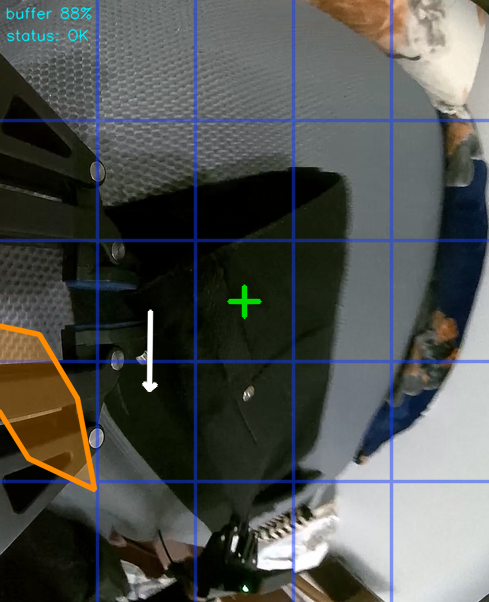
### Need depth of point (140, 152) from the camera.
5.3in

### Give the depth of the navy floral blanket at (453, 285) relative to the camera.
14.1in

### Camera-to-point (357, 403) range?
18.4in

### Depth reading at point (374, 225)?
10.5in

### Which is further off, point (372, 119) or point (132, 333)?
point (372, 119)

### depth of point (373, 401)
20.4in

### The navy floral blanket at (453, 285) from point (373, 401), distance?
12.6in

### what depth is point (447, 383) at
18.6in

